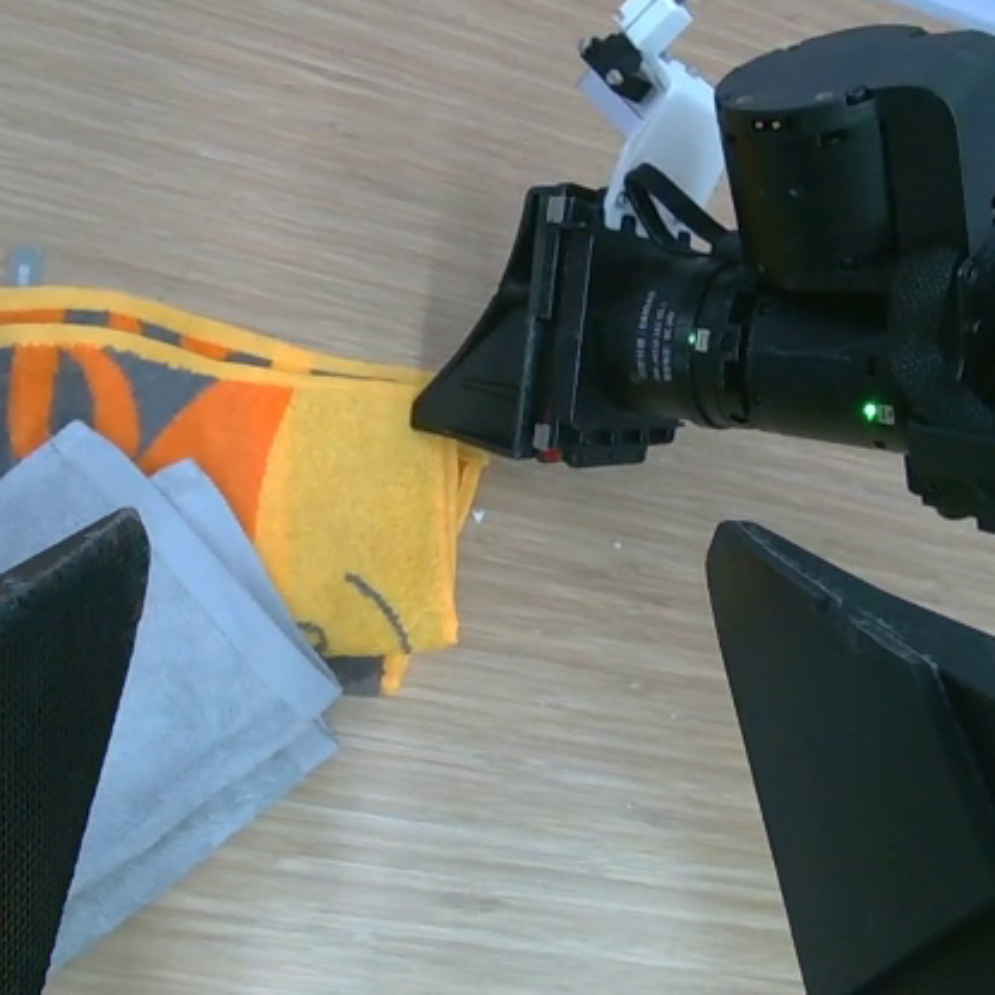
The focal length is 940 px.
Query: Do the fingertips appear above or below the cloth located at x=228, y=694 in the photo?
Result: above
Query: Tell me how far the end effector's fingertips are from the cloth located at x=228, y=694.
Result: 206 mm
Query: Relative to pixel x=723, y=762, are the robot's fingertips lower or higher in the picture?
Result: higher
